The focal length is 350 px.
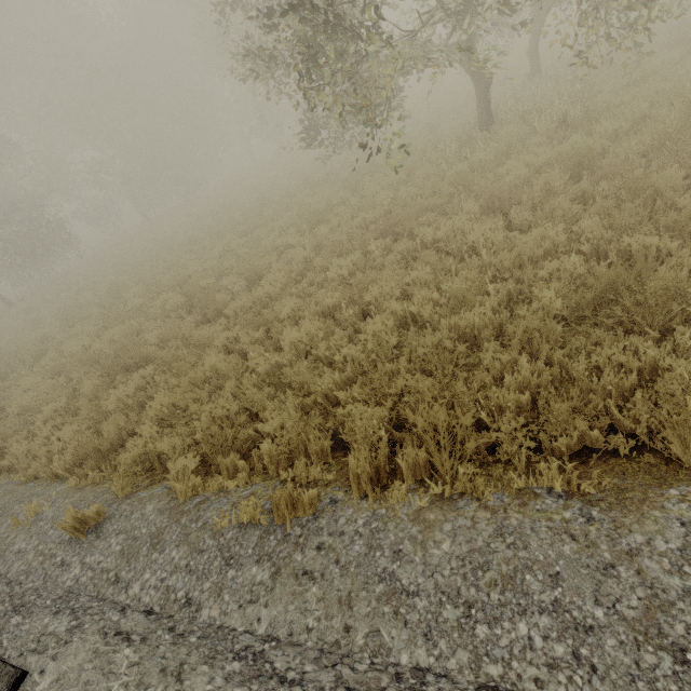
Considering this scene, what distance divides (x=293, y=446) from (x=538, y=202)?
604 cm

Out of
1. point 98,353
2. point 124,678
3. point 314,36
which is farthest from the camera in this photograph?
point 98,353

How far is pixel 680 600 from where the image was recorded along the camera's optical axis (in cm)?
183

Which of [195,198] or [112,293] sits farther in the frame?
[195,198]

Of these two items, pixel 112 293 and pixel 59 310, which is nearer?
pixel 112 293

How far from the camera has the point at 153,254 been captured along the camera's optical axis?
55.4 feet

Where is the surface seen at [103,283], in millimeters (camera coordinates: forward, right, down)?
(17484, -12266, -3142)

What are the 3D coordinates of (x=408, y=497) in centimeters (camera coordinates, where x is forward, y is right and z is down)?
(296, 54, 130)

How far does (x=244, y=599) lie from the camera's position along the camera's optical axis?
8.93 ft

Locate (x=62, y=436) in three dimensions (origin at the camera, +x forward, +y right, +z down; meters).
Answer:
(6.80, -5.58, 1.79)

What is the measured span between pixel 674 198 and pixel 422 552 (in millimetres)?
5675

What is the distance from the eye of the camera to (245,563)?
2.95 metres

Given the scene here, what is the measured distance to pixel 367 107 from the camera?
21.6 feet

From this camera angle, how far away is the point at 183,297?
32.5ft

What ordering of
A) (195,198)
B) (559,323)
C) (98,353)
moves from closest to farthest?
1. (559,323)
2. (98,353)
3. (195,198)

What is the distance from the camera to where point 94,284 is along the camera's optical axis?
17078 mm

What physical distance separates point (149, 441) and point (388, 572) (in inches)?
159

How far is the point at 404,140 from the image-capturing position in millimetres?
14352

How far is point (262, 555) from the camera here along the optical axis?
116 inches

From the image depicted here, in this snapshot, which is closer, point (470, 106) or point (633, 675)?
point (633, 675)

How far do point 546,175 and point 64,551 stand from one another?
8.92m

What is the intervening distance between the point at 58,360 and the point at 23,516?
23.8 ft
